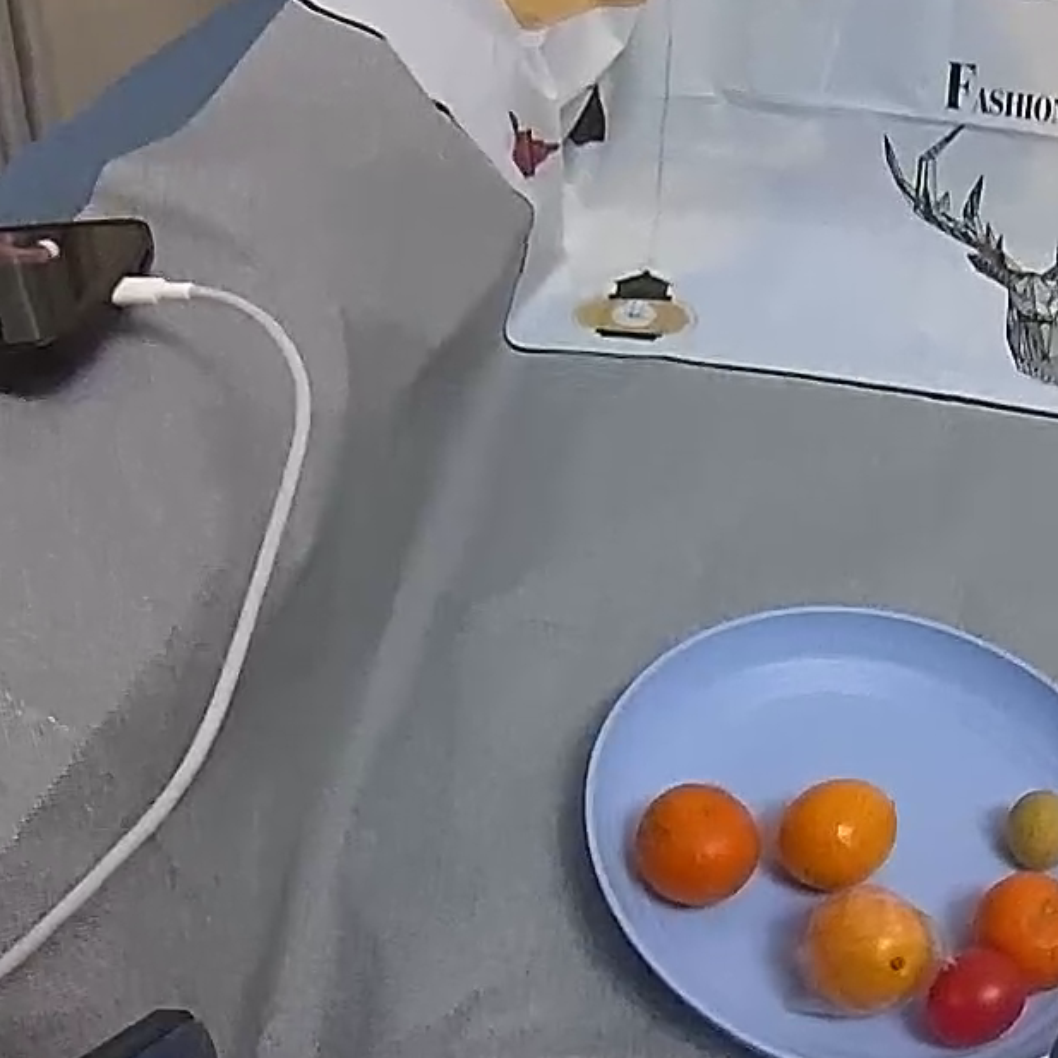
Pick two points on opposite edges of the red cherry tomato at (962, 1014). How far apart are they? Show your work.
Real size ≈ 3.2 cm
Edge pixels: (938, 1043), (1009, 962)
Size in pixels = √((1009 - 938)² + (1043 - 962)²) = 108 px
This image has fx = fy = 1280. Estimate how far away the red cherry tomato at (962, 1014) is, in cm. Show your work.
Depth = focal length × real size / size in pixels = 1280 × 3.2 / 108 = 37.9 cm
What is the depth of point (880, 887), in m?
0.40
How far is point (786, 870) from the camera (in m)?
0.40
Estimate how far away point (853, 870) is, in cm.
38.9
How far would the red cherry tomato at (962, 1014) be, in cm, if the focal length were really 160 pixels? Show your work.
Depth = focal length × real size / size in pixels = 160 × 3.2 / 108 = 4.7 cm
